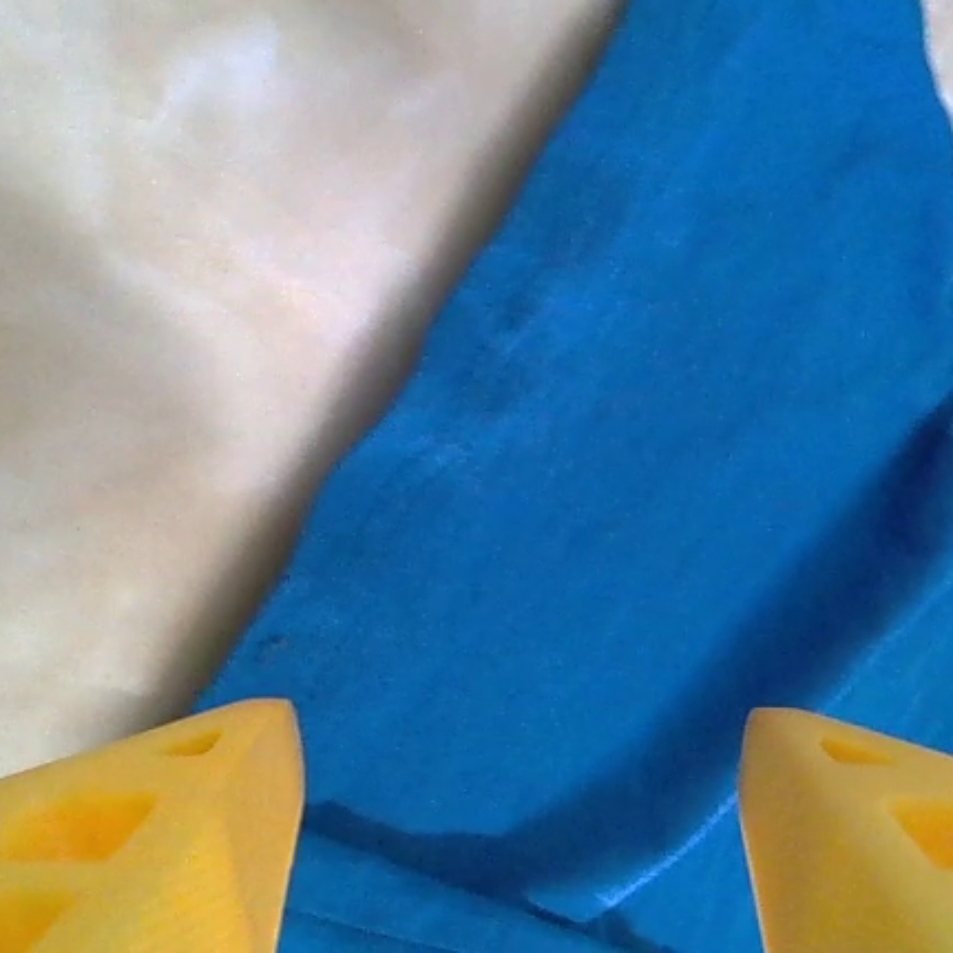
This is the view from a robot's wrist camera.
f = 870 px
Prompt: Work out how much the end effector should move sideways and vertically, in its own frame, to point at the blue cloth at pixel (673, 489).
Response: right by 1.4 inches, down by 1.1 inches

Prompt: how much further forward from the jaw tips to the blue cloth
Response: about 4.2 inches

